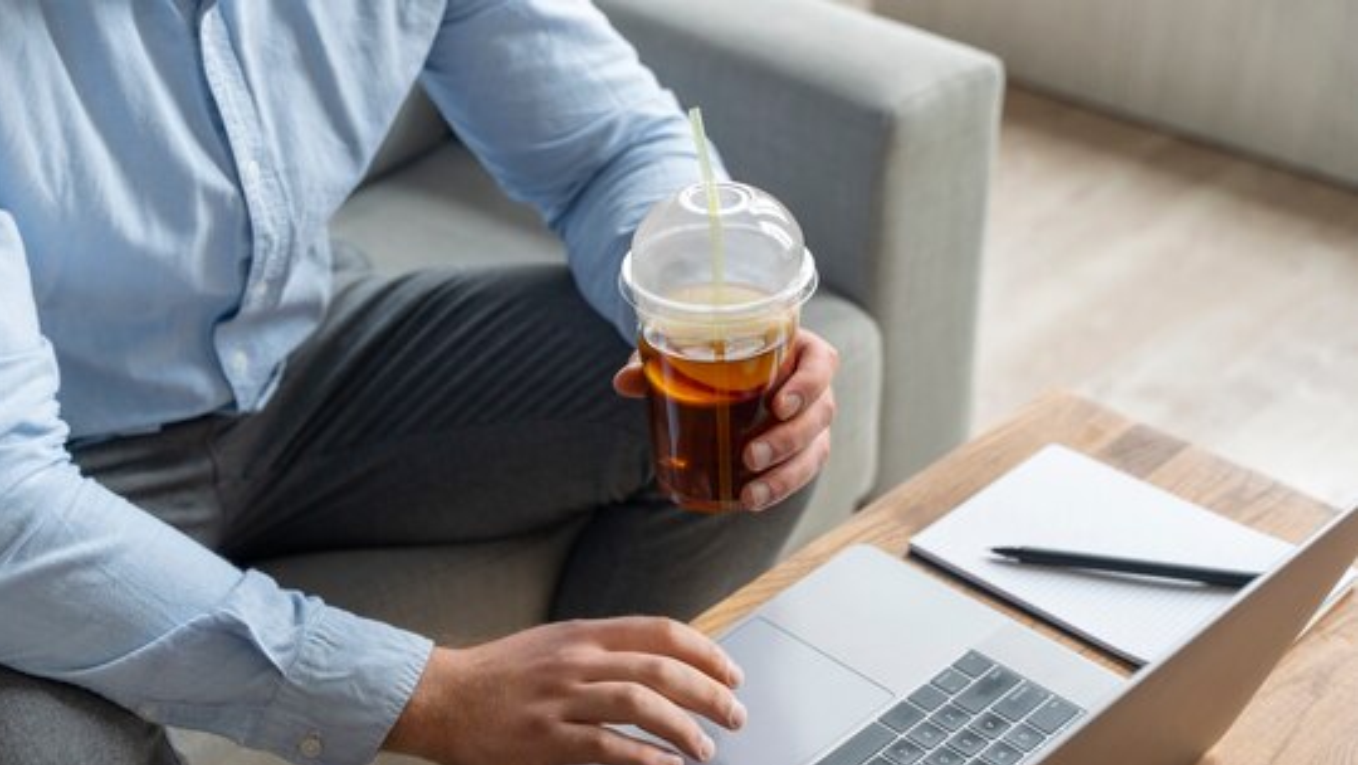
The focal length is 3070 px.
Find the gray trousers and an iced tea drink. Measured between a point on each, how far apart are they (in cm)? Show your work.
Gray trousers: at (255, 486), depth ~ 186.9 cm
Iced tea drink: at (710, 393), depth ~ 153.1 cm
Difference across the image ~ 26.5 cm
Depth difference = 186.9 - 153.1 = 33.8 cm
Straight-line distance = sqrt(difference across the image**2 + depth difference**2) = sqrt(26.5**2 + 33.8**2) = 42.9 cm
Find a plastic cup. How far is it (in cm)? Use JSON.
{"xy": [715, 333], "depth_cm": 148.1}
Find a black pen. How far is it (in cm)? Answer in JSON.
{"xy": [1127, 564], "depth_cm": 157.2}
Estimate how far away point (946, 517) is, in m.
1.636
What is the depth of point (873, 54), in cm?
208.3
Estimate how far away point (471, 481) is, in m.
1.890
